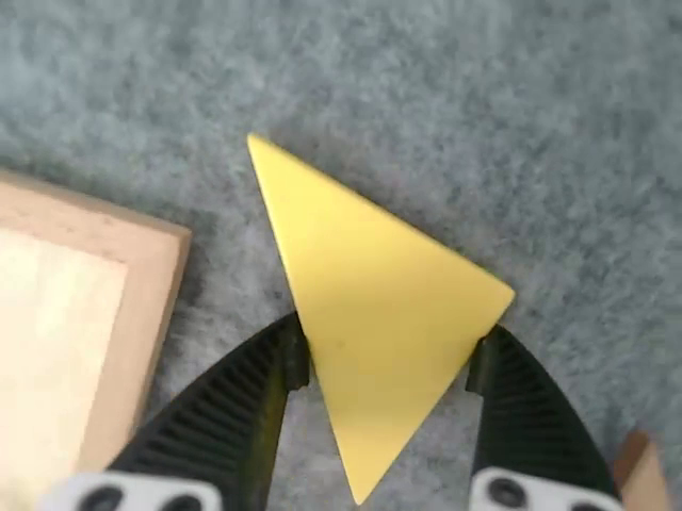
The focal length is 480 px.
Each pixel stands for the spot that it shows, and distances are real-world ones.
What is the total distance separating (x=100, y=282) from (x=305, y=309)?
0.05m

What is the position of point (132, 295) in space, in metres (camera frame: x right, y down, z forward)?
(-0.047, 0.009, 0.104)

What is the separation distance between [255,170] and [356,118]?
0.082 feet

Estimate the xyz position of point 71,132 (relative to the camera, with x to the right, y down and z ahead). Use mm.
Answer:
(-59, -26, 102)

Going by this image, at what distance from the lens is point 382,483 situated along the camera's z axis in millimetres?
130

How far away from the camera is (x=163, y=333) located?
4.30 inches

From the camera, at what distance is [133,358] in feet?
0.36

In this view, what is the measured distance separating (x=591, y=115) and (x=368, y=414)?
86mm

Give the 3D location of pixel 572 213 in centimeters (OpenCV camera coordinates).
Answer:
(5.2, -1.0, 11.2)

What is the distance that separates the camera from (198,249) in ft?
0.36

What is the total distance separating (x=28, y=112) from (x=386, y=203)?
3.08 inches

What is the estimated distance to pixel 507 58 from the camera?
10.2cm

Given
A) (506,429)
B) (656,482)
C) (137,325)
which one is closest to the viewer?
(506,429)

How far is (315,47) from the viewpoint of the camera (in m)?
0.10

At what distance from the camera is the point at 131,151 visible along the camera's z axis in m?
0.10

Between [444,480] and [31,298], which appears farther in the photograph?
[444,480]

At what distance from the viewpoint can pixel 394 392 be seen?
0.12 metres

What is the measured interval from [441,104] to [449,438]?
84 millimetres

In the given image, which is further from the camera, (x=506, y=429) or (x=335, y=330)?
(x=335, y=330)

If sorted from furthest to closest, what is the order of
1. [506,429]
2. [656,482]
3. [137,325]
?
[656,482], [137,325], [506,429]

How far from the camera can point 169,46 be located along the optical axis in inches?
3.87

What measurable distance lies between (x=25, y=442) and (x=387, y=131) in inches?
4.59

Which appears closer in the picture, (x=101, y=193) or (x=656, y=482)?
(x=101, y=193)
